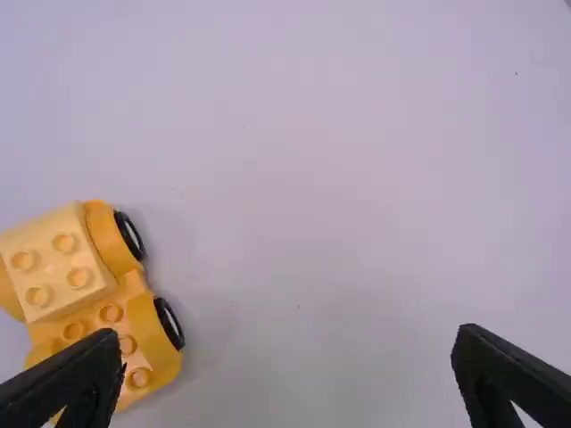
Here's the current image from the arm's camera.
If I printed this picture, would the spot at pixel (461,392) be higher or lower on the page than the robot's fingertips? lower
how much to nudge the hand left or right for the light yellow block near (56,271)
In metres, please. left 0.096
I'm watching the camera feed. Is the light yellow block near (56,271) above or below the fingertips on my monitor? above
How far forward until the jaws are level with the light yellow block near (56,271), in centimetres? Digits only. 4.9
